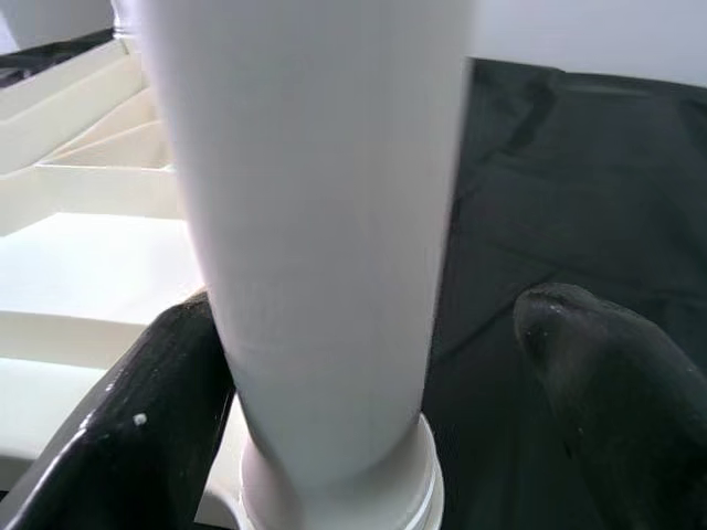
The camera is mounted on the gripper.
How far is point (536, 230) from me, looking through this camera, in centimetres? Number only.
24.5
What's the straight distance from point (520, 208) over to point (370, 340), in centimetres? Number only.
23.0
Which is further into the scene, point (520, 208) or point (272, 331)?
point (520, 208)
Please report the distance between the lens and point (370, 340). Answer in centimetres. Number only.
6.1
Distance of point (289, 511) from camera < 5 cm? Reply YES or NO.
NO
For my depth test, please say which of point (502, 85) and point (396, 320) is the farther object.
point (502, 85)
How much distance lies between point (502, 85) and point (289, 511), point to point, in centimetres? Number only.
43.4
